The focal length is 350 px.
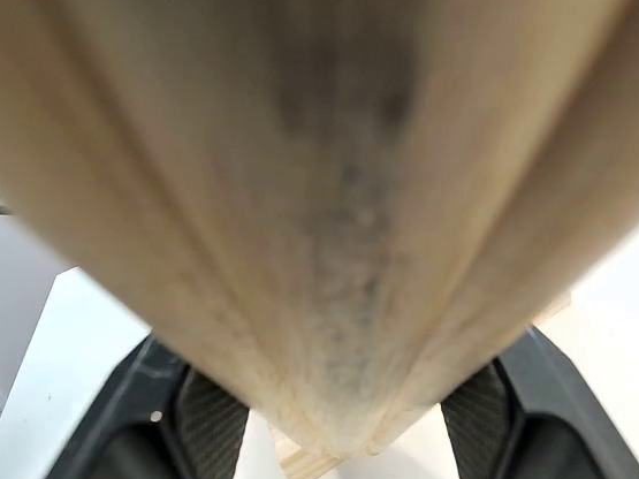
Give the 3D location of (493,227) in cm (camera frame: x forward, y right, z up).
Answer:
(4.4, 2.3, 0.2)

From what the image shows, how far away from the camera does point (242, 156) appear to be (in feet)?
0.129

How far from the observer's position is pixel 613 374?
0.660ft

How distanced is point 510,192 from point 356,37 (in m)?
0.025

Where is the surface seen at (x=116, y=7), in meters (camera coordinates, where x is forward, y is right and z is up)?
(0.033, -0.019, 0.021)

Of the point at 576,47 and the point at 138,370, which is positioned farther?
the point at 138,370

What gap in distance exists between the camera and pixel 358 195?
0.134 ft

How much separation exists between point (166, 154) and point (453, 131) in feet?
0.104

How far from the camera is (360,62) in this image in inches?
1.31

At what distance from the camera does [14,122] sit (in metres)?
0.037

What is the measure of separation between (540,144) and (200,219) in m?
0.041

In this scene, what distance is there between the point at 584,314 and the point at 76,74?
314mm

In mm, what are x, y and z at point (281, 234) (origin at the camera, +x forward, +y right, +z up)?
(46, -5, 1)

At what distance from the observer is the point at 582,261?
48mm

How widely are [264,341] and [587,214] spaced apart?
52 millimetres

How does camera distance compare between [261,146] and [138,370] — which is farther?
[138,370]

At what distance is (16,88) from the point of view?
36mm

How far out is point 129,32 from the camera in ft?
0.113

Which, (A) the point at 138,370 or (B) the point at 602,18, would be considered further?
(A) the point at 138,370

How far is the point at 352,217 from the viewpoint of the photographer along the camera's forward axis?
4.3 centimetres
